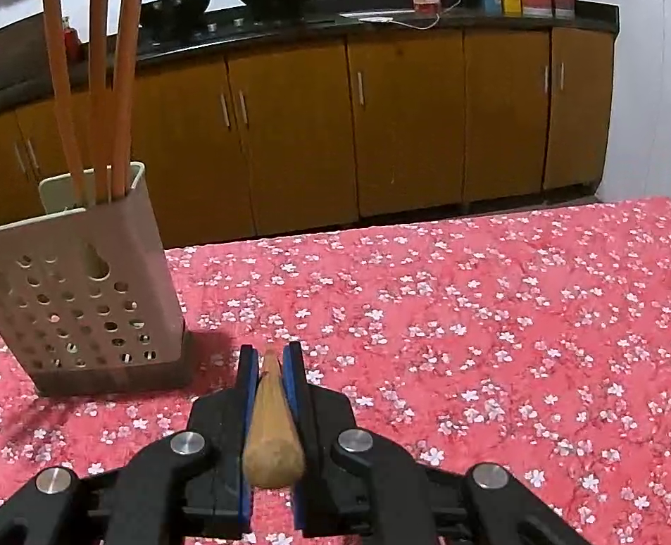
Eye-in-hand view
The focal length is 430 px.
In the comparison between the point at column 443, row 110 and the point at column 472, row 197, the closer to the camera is the point at column 443, row 110.
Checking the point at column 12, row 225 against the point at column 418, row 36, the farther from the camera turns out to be the point at column 418, row 36.
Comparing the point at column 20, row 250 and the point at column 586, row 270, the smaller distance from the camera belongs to the point at column 20, row 250.
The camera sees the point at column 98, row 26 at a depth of 0.126 meters.
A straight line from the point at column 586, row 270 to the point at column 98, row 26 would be 0.412 meters long.
